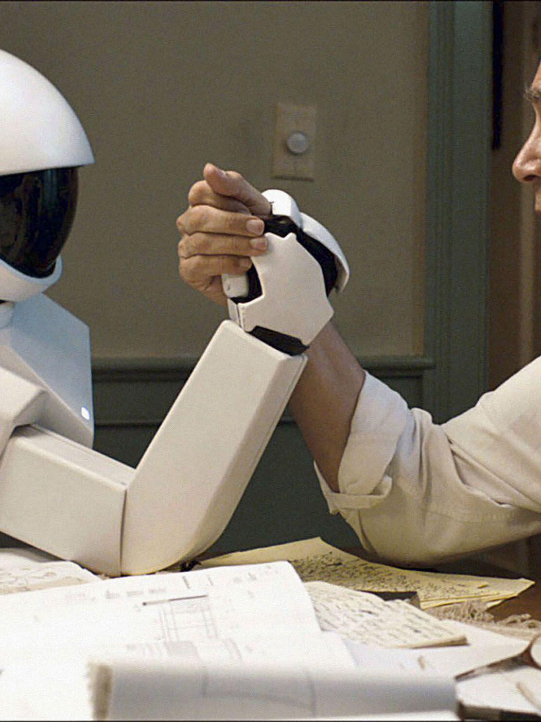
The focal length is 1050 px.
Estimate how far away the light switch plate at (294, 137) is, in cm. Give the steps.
Edge pixels: (296, 104), (292, 179)
Real size ≈ 15.7 cm
Size in pixels = sqrt((296 - 292)^2 + (179 - 104)^2) = 75 px
Depth = focal length * real size / size in pixels = 1050 * 15.7 / 75 = 219.8 cm
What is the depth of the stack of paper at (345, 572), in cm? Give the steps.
Edge pixels: (200, 563), (532, 584)
Real size ≈ 39.5 cm
Size in pixels = sqrt((532 - 200)^2 + (584 - 563)^2) = 333 px
Depth = focal length * real size / size in pixels = 1050 * 39.5 / 333 = 124.5 cm
